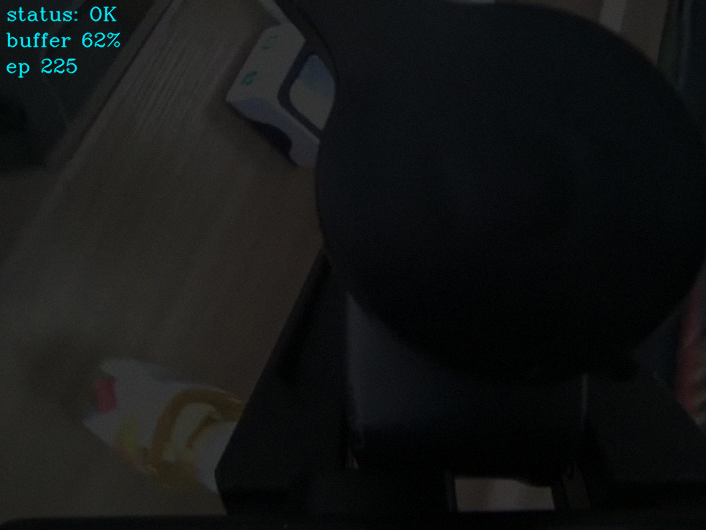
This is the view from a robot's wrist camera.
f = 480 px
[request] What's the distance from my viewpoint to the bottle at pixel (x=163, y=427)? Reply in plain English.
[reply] The distance between the lens and the bottle at pixel (x=163, y=427) is 296 millimetres.
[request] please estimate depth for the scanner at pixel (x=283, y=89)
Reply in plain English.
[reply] The camera's distance to the scanner at pixel (x=283, y=89) comes out to 442 millimetres.
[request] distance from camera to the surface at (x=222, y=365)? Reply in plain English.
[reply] The surface at (x=222, y=365) is at a depth of 482 millimetres.
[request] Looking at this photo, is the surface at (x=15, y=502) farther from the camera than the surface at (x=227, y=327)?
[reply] No
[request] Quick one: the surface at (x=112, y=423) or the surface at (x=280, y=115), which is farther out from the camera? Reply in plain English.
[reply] Between the surface at (x=280, y=115) and the surface at (x=112, y=423), the object deeper in the scene is the surface at (x=280, y=115).
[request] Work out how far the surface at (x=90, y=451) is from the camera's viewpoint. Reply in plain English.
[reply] The surface at (x=90, y=451) sits 397 millimetres from the camera.
